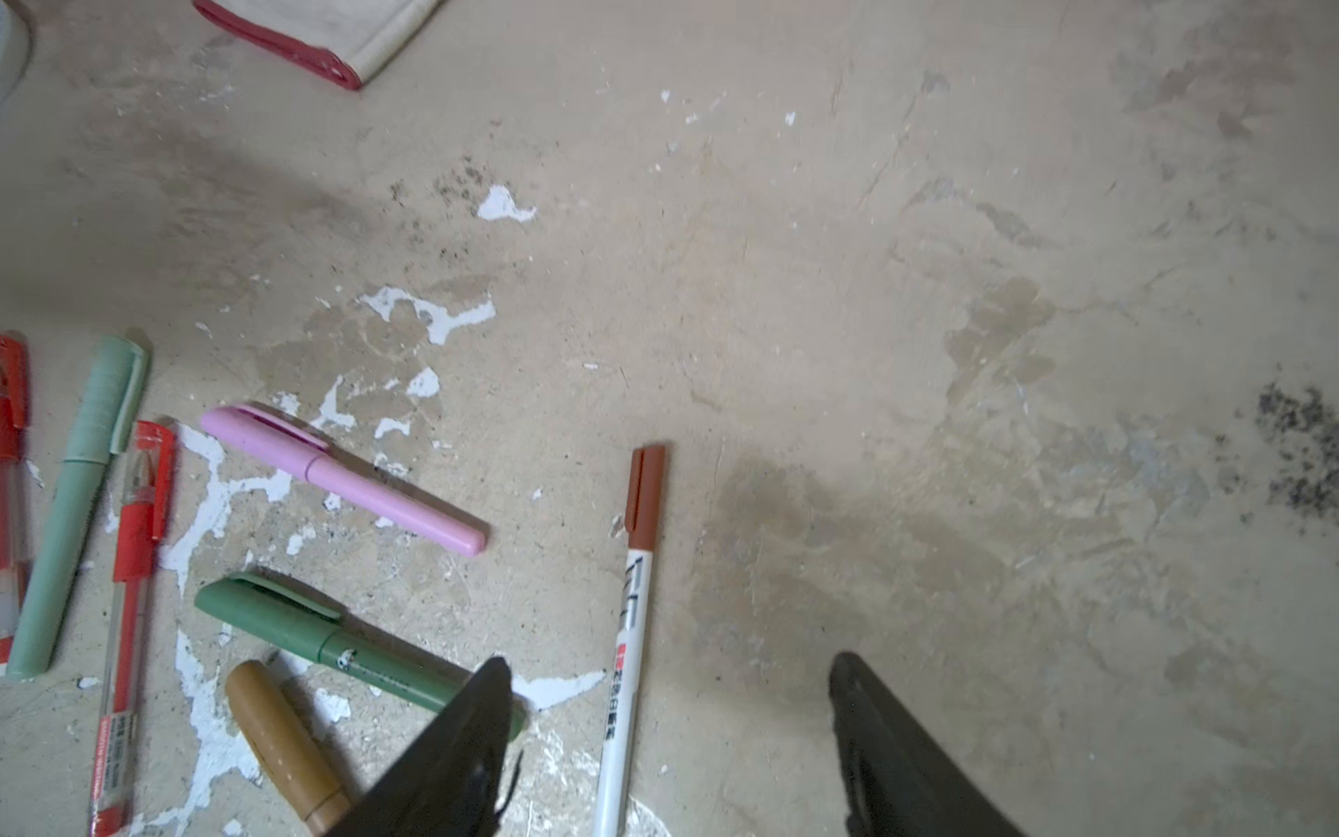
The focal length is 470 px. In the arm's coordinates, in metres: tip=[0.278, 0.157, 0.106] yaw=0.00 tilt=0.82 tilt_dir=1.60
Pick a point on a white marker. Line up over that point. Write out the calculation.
White marker: pixel (630, 652)
Going straight down, the gripper lands at: (676, 647)
Offset right in the image: about -0.017 m
Offset up in the image: about -0.002 m
Image right, in the arm's axes = (cos(yaw), sin(yaw)) = (cos(0.00), sin(0.00)) = (1.000, 0.000)
Image up, in the arm's axes = (-sin(yaw), cos(yaw)) = (0.000, 1.000)
Move = offset right * image right + offset up * image up = -0.017 * (1.000, 0.000) + (-0.002) * (0.000, 1.000) = (-0.017, -0.002) m
Goal = tip + move = (0.278, 0.157) + (-0.017, -0.002) = (0.261, 0.155) m
Distance to move = sqrt((-0.017)^2 + (-0.002)^2) = 0.017 m
Lined up to begin with (within 0.02 m)? 0.017 < 0.02, so yes
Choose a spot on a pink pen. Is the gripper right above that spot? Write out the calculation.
Pink pen: pixel (348, 478)
Going straight down, the gripper lands at: (676, 647)
Offset right in the image: about -0.138 m
Offset up in the image: about 0.059 m
Image right, in the arm's axes = (cos(yaw), sin(yaw)) = (cos(0.00), sin(0.00)) = (1.000, 0.000)
Image up, in the arm's axes = (-sin(yaw), cos(yaw)) = (0.000, 1.000)
Move = offset right * image right + offset up * image up = -0.138 * (1.000, 0.000) + 0.059 * (0.000, 1.000) = (-0.138, 0.059) m
Goal = tip + move = (0.278, 0.157) + (-0.138, 0.059) = (0.140, 0.216) m
Distance to move = sqrt((-0.138)^2 + 0.059^2) = 0.150 m
Lined up (within 0.02 m)? 0.150 >= 0.02, so no
